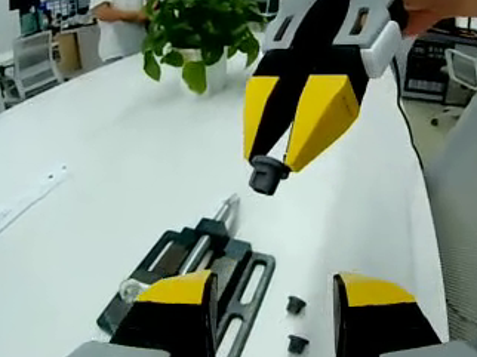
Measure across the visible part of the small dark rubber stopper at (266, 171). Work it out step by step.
True size ≈ 1.7 cm
Opposite edges: (252, 189), (276, 160)
Size in the image = √((276 - 252)² + (189 - 160)²) = 38 px
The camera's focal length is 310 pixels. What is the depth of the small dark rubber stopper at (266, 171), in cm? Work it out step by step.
Depth = focal length · true size / size in the image = 310 · 1.7 / 38 = 13.9 cm
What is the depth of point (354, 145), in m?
0.565
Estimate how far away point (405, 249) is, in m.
0.330
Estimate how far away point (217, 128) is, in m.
0.637
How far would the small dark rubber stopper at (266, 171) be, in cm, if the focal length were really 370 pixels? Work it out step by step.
Depth = focal length · true size / size in the image = 370 · 1.7 / 38 = 16.6 cm
